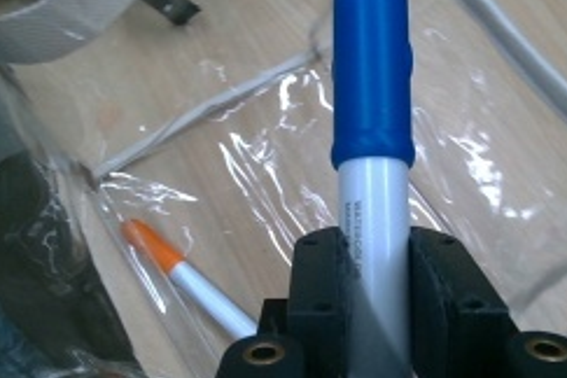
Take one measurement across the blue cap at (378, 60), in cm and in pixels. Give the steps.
Physical size ≈ 2.1 cm
Endpoints: (332, 60), (411, 60)
Apparent size = 411 - 332 = 79 px
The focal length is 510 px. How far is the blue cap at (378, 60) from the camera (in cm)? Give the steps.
Distance from the camera = focal length * physical size / apparent size = 510 * 2.1 / 79 = 13.6 cm
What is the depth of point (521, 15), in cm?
42.1
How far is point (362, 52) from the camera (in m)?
0.126
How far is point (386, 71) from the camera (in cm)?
12.4
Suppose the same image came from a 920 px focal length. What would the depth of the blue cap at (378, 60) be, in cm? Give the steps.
Distance from the camera = focal length * physical size / apparent size = 920 * 2.1 / 79 = 24.5 cm
